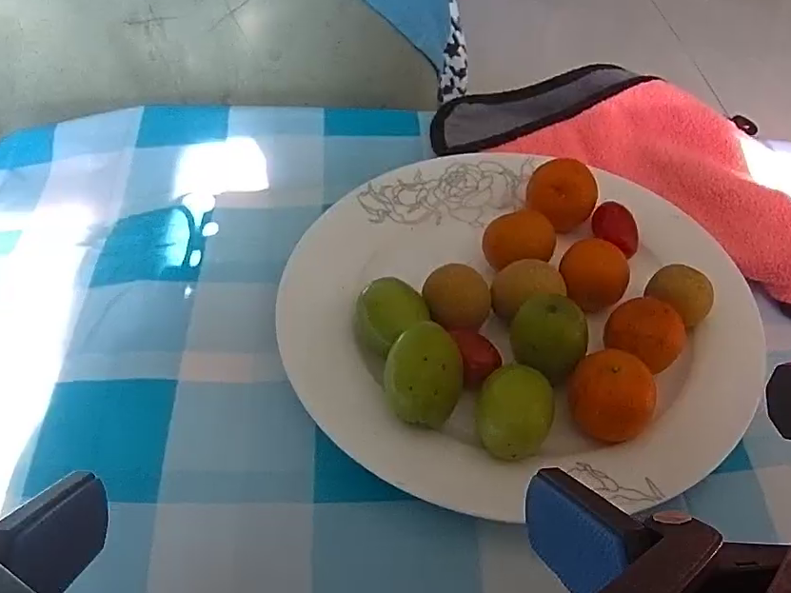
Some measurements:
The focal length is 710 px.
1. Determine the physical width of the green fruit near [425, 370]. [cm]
2.7 cm
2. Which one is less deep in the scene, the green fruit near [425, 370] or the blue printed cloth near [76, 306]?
the green fruit
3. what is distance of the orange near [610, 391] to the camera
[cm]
22.9 cm
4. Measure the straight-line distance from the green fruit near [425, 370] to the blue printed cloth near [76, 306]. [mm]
173 mm
